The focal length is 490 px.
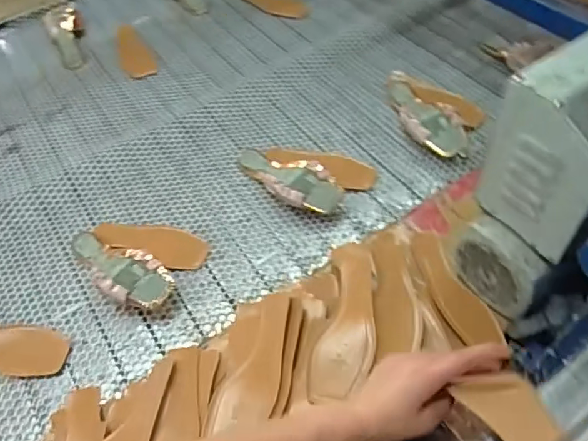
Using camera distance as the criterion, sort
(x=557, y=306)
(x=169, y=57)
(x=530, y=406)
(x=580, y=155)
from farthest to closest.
(x=169, y=57) > (x=557, y=306) > (x=580, y=155) > (x=530, y=406)

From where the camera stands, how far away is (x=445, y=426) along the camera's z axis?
0.66 meters

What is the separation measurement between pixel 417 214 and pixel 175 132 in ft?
1.75

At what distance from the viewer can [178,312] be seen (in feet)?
2.61

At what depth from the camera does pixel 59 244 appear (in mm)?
891

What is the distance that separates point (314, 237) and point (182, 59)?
1.981 ft

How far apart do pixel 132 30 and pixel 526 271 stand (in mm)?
1112

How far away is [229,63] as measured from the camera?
1.16m

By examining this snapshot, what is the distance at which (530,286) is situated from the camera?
2.020 feet

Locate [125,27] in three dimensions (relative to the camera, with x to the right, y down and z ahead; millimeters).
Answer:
(-440, -503, 1281)

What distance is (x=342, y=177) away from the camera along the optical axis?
0.93 metres

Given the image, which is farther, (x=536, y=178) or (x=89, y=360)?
(x=89, y=360)

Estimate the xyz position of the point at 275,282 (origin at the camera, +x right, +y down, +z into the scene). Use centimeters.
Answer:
(-3.1, 10.3, 82.1)

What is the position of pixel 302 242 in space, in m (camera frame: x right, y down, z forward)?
(0.014, 0.038, 0.857)

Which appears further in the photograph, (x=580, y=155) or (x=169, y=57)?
(x=169, y=57)

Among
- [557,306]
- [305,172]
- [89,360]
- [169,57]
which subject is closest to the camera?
[557,306]

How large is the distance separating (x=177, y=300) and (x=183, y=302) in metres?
0.01

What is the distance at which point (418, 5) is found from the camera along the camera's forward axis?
119.9 cm

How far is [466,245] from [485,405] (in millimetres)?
295

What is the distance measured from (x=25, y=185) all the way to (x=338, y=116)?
0.65 m

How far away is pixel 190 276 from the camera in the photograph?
2.743ft

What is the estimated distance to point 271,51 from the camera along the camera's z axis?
46.20 inches
